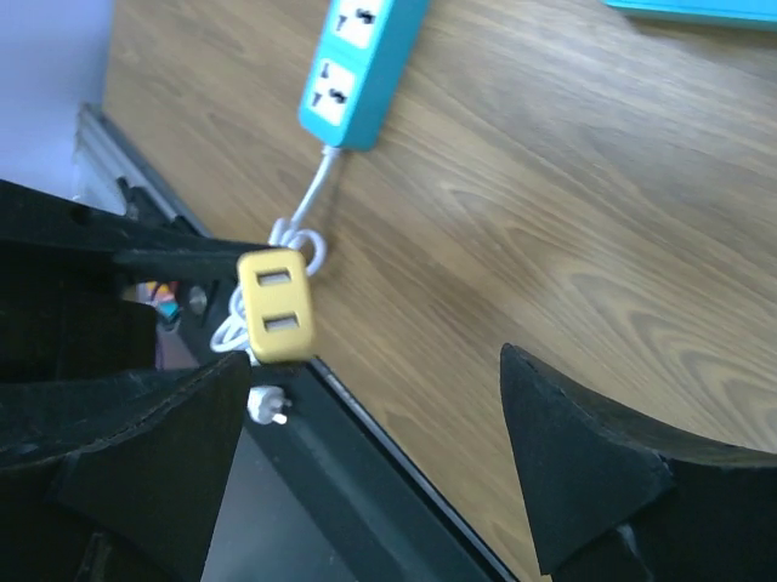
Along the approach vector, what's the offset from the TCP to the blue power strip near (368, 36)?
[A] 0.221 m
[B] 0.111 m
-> [A]
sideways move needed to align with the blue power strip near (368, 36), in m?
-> left 0.007 m
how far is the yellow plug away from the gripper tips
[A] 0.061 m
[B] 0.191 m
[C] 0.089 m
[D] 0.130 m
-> [A]
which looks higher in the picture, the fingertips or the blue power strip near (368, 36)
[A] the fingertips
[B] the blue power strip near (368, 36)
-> [B]
